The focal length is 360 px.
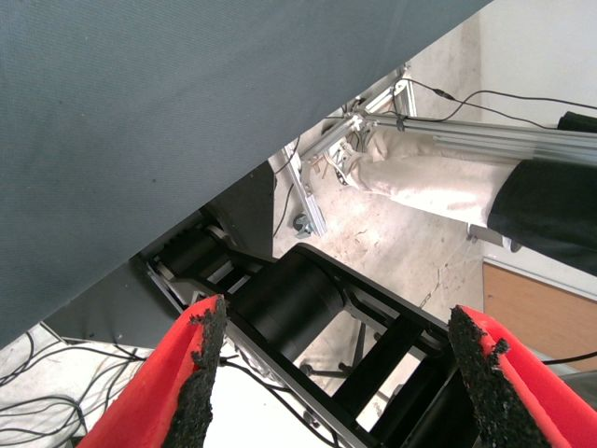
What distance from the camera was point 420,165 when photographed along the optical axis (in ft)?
3.925

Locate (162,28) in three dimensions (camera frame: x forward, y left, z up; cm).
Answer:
(17.3, 6.8, 9.6)

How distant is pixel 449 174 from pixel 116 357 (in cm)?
115.4

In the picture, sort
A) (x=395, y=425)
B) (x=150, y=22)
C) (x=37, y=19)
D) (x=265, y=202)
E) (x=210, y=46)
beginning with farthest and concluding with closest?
1. (x=265, y=202)
2. (x=395, y=425)
3. (x=210, y=46)
4. (x=150, y=22)
5. (x=37, y=19)

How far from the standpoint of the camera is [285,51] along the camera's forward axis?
8.74 inches

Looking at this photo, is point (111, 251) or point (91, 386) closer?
point (111, 251)

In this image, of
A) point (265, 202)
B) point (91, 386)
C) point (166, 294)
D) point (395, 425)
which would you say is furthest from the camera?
point (91, 386)

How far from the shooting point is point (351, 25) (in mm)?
249

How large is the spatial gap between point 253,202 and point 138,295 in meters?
0.344

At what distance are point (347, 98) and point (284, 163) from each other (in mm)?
961

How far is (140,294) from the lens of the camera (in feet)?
2.633

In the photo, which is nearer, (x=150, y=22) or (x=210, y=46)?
(x=150, y=22)

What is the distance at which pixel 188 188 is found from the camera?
204 mm

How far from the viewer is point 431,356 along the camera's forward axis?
450 mm

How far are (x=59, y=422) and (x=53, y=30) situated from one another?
1.246m

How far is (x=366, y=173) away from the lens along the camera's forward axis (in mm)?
1379

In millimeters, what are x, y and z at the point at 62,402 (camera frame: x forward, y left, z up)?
(1022, 688, -498)

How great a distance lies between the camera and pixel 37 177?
157 millimetres

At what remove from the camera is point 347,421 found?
0.365 metres

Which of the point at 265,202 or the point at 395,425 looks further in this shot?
the point at 265,202

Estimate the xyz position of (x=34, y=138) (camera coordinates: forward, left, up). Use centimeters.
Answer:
(15.3, 11.5, 3.8)

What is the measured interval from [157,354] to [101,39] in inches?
5.89

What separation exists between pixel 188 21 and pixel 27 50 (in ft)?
0.237
